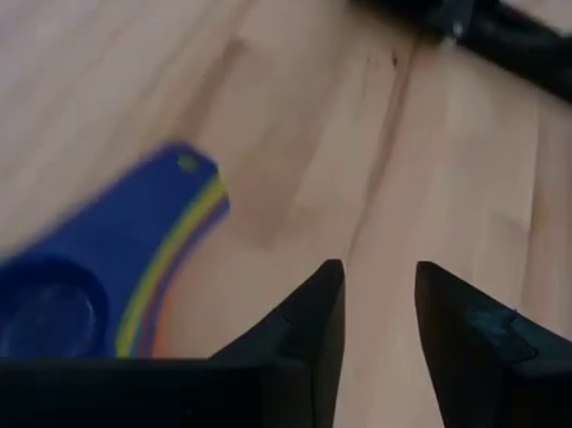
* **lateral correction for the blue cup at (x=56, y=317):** left
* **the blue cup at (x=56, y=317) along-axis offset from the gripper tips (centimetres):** 4.3
